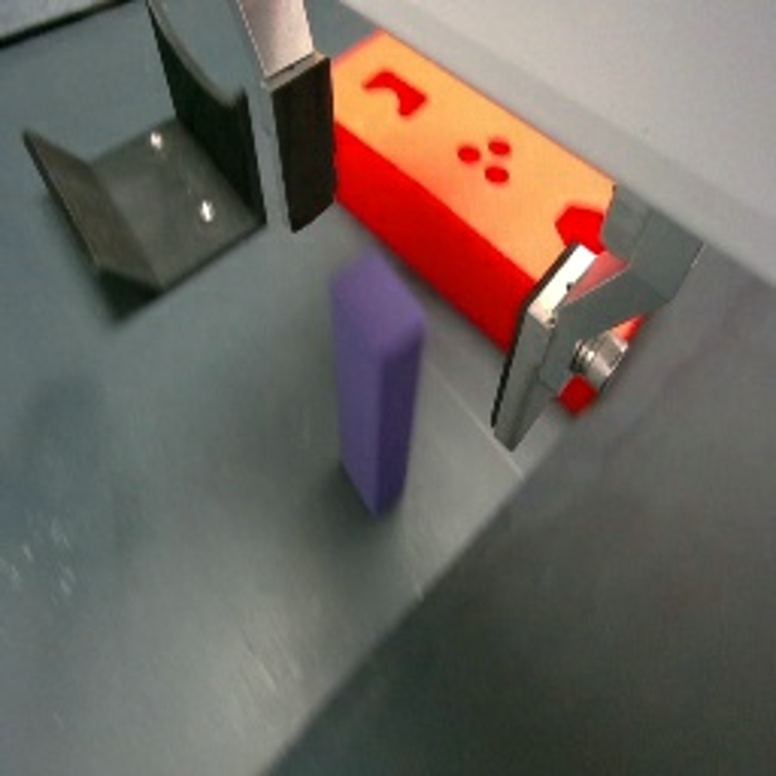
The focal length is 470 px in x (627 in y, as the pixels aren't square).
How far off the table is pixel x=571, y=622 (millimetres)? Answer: Measured up from the table, pixel x=571, y=622 is at 59 millimeters.
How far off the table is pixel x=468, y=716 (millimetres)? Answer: Pixel x=468, y=716 is 52 millimeters above the table.
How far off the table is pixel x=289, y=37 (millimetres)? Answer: Measured up from the table, pixel x=289, y=37 is at 159 millimeters.
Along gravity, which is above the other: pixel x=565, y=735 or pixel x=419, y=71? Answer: The one that's higher is pixel x=565, y=735.
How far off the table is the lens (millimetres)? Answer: The lens's height over the table is 223 millimeters.
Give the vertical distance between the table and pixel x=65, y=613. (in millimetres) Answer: Relative to the table, the height of pixel x=65, y=613 is 0 millimeters.
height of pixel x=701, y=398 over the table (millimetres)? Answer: Pixel x=701, y=398 is 50 millimeters above the table.
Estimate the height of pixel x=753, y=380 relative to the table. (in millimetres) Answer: Measured up from the table, pixel x=753, y=380 is at 62 millimeters.
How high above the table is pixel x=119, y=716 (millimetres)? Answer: Measured up from the table, pixel x=119, y=716 is at 0 millimeters.
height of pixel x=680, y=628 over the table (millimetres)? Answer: Relative to the table, the height of pixel x=680, y=628 is 82 millimeters.
